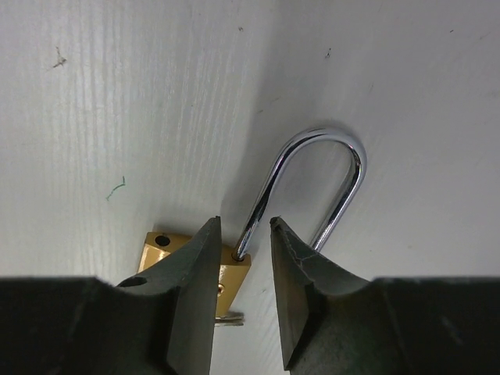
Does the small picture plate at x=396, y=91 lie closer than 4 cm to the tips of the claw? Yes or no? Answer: Not in this picture.
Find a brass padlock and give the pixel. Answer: x=227, y=269
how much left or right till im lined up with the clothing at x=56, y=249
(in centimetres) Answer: Not in frame.
